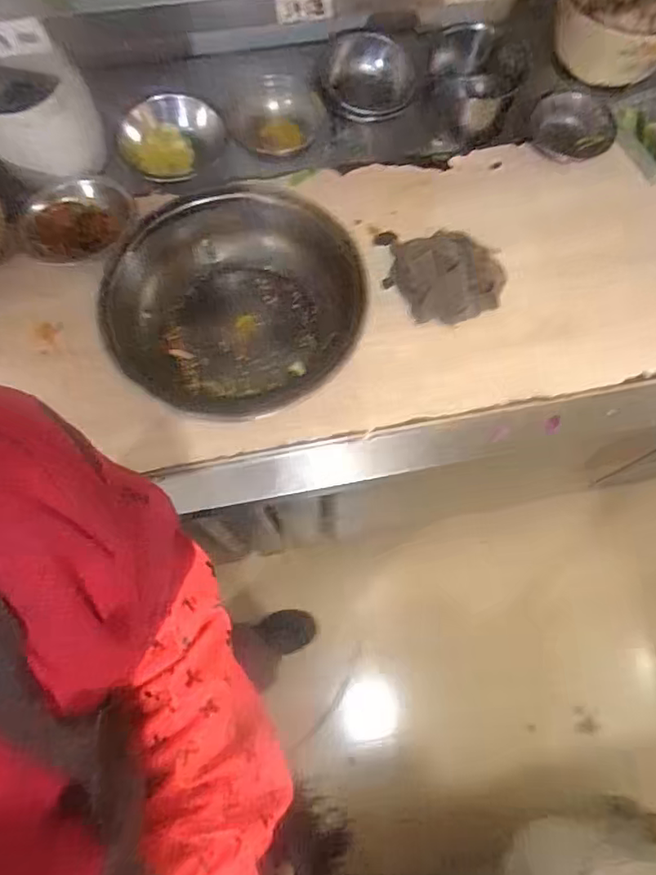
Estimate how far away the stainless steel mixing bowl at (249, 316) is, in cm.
78.9
